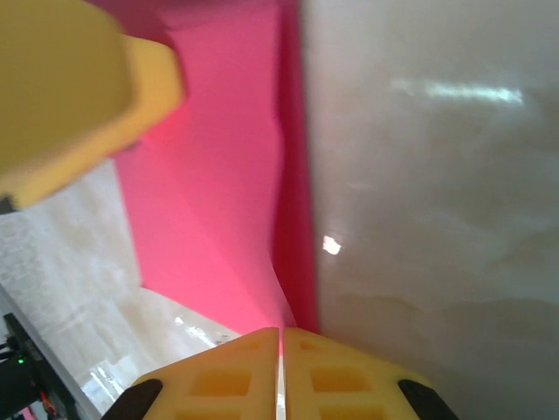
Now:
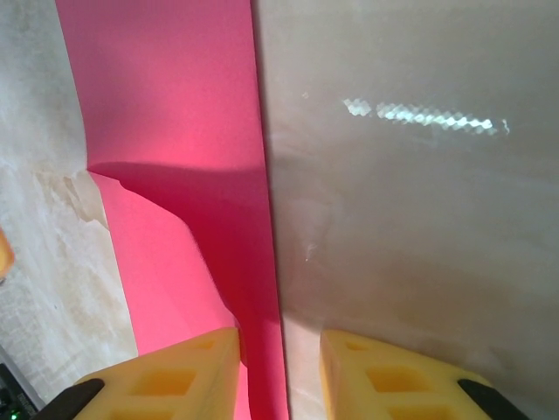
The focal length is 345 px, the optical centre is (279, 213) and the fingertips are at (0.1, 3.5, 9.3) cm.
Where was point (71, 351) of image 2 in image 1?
[78, 300]
